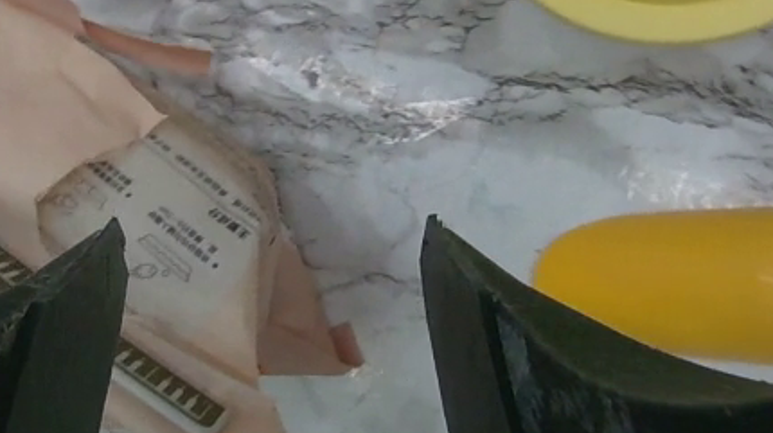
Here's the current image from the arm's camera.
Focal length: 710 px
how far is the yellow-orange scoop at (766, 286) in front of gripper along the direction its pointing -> About 3.7 cm.
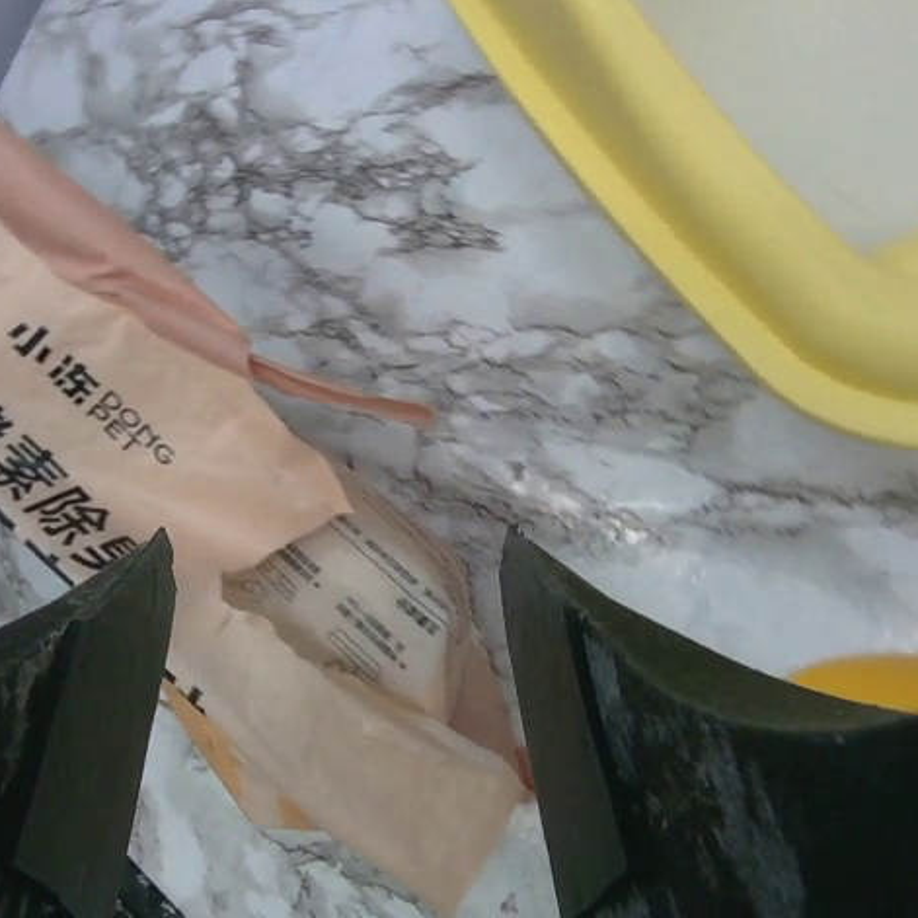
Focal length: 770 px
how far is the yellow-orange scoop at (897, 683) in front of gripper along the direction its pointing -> About 2.4 cm.
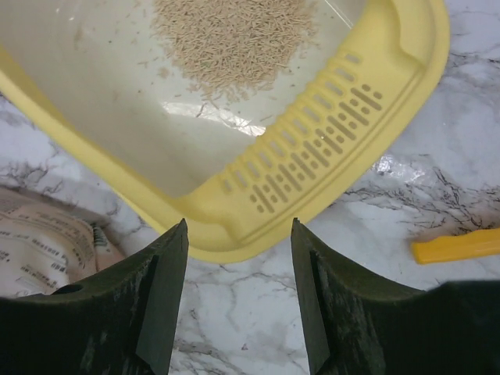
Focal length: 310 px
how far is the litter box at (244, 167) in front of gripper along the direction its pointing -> About 8.8 cm.
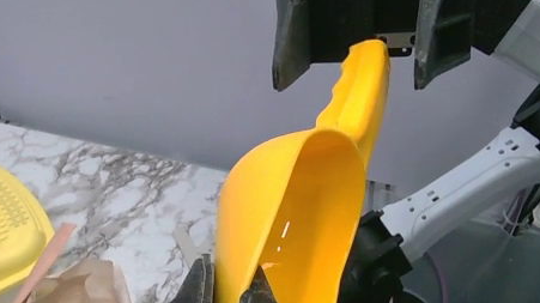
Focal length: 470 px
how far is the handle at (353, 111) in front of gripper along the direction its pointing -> About 8.1 cm.
